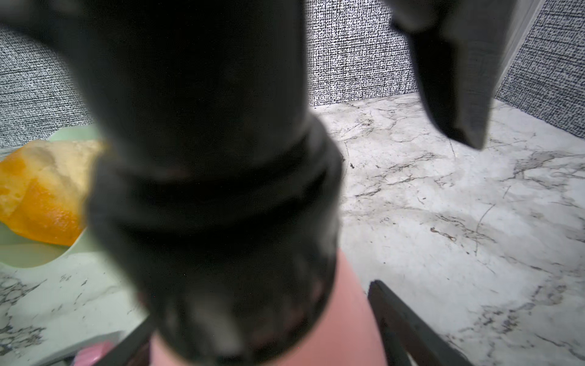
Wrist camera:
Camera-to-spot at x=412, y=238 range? About 179 mm.
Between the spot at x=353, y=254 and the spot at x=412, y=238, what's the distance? roughly 55 mm
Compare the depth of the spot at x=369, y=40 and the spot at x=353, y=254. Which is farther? The spot at x=369, y=40 is further.
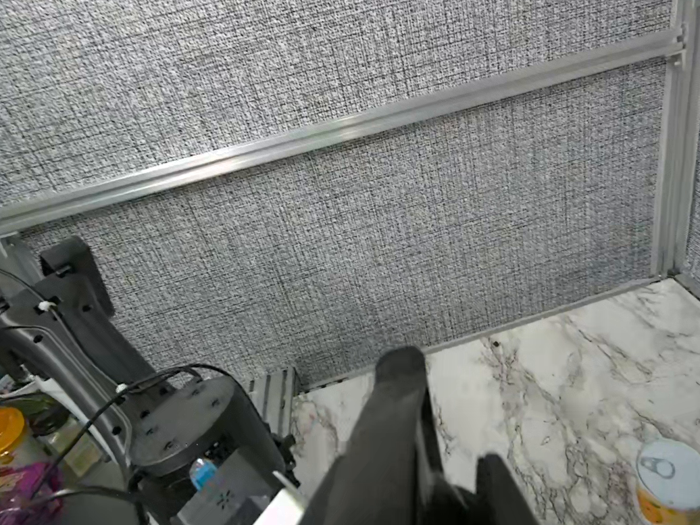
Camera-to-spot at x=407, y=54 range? About 618 mm.
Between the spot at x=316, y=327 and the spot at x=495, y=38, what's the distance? roughly 532 mm
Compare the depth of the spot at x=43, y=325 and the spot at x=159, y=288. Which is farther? The spot at x=159, y=288 is further.
